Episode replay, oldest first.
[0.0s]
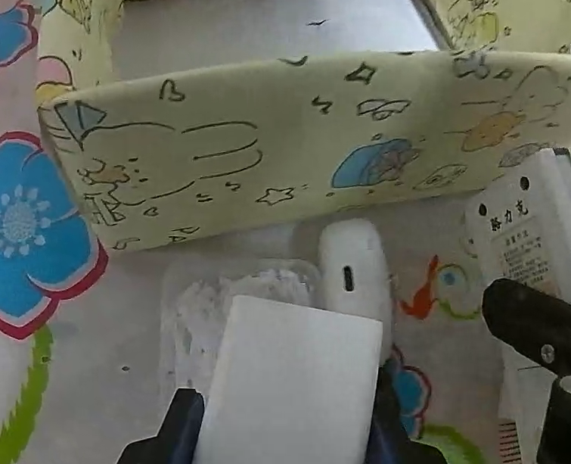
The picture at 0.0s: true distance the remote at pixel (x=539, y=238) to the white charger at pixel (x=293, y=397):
84 mm
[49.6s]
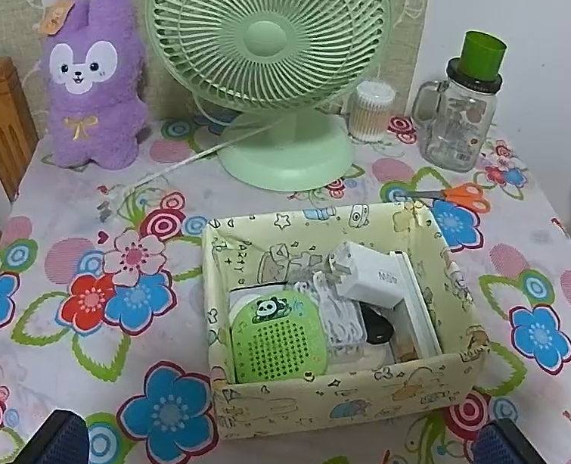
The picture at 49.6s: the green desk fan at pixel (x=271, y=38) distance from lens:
368 mm
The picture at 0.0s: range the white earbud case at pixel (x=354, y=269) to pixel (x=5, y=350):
140 mm
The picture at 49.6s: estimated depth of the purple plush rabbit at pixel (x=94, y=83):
501 mm
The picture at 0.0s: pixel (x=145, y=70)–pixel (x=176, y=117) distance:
121 mm
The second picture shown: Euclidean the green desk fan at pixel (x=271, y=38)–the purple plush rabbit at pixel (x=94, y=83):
251 mm
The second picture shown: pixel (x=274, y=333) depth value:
356 mm
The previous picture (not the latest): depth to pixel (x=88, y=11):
126 mm
